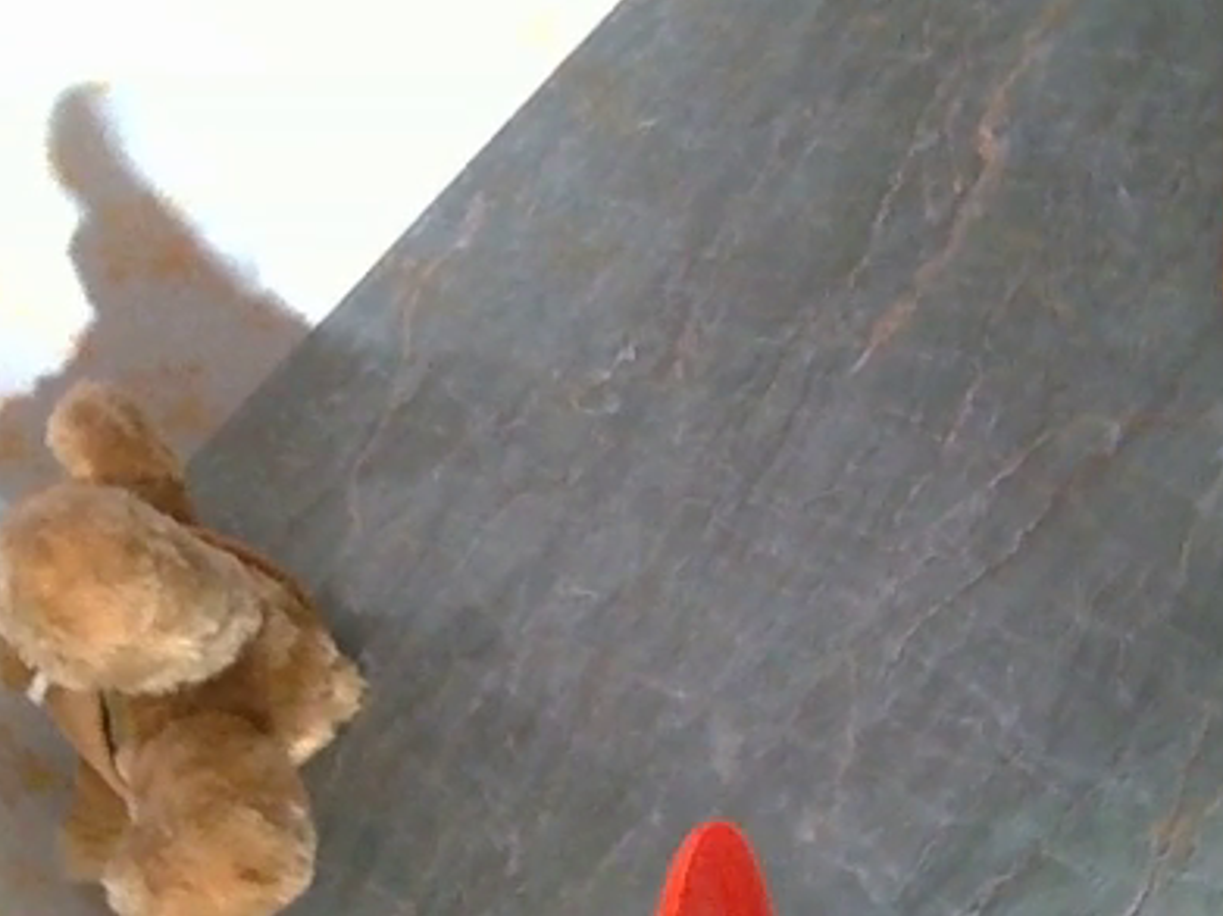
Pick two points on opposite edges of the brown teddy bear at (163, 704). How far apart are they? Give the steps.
Actual size ≈ 15.3 cm
Opposite edges: (3, 518), (309, 874)
Apparent size = √((309 − 3)² + (874 − 518)²) = 469 px
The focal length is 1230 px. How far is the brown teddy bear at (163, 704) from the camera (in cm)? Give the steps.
Distance = focal length × actual size / apparent size = 1230 × 15.3 / 469 = 40.1 cm
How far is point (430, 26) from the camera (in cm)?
61.9
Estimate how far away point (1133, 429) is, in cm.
36.7
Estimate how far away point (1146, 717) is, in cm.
33.0
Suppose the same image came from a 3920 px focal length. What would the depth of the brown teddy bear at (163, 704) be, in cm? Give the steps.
Distance = focal length × actual size / apparent size = 3920 × 15.3 / 469 = 127.9 cm
